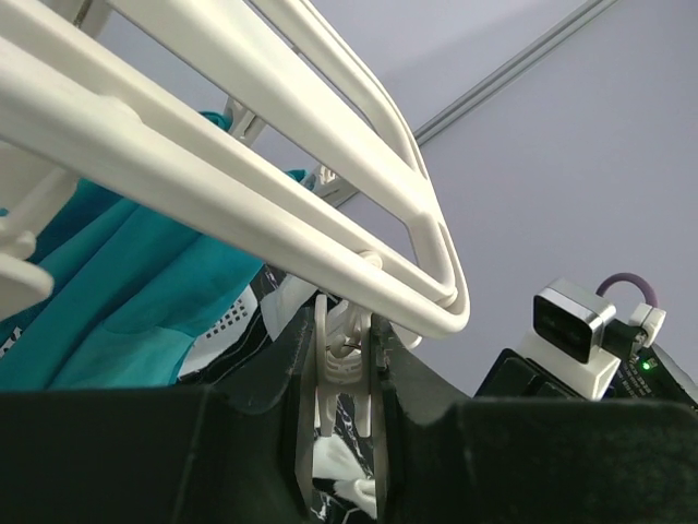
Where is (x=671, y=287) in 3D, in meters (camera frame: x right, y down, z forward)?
(0.542, 0.036, 0.710)

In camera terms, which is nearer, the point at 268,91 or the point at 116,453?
the point at 116,453

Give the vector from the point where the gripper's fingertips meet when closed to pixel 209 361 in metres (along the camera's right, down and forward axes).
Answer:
(-0.178, 0.103, 0.393)

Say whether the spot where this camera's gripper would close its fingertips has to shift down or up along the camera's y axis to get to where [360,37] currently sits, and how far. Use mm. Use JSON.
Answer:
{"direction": "up", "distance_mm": 370}

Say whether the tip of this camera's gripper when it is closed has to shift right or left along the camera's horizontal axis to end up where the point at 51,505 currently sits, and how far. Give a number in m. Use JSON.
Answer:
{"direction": "left", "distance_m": 0.018}

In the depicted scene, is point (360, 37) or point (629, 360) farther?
point (360, 37)

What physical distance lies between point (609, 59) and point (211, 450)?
0.975 meters

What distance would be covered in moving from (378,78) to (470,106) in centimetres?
24.6

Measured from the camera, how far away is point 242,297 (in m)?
0.632

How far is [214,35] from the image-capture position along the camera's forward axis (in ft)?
0.253

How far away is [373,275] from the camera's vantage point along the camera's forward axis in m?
0.108

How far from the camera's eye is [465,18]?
70.1 cm

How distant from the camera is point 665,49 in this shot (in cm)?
73.9

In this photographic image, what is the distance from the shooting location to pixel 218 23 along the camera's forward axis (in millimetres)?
77

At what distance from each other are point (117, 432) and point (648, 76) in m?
0.967

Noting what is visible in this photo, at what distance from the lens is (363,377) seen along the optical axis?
12.6 cm

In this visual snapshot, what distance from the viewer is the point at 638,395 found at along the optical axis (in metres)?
0.292

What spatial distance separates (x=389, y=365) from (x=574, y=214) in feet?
2.674

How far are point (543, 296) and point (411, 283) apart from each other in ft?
0.573

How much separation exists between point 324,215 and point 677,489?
0.282 ft

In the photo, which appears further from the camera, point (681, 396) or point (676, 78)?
point (676, 78)

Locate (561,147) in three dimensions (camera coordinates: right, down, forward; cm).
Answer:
(40.3, -22.6, 80.8)

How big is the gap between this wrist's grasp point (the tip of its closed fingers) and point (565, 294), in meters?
0.178

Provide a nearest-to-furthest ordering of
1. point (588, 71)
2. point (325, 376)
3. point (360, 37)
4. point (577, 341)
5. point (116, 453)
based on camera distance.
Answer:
1. point (116, 453)
2. point (325, 376)
3. point (577, 341)
4. point (360, 37)
5. point (588, 71)

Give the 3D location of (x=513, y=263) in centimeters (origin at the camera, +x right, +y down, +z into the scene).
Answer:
(31.9, -0.5, 83.2)

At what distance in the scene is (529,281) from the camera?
0.816m

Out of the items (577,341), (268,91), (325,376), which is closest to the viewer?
(268,91)
